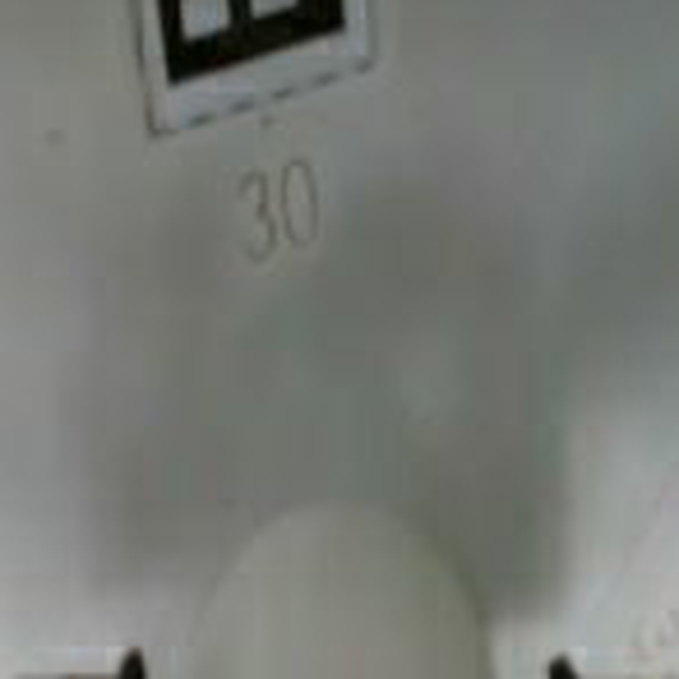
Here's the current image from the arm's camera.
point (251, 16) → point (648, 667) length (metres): 0.063
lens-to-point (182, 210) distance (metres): 0.086
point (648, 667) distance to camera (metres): 0.089
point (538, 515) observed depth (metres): 0.096
